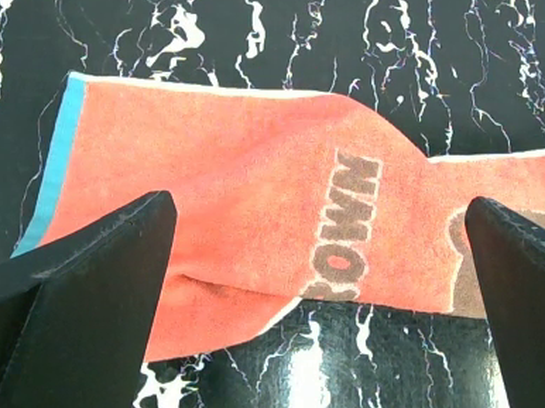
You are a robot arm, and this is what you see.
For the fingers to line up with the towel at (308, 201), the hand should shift 0.5 inches left.
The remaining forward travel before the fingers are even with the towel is 5.0 inches.
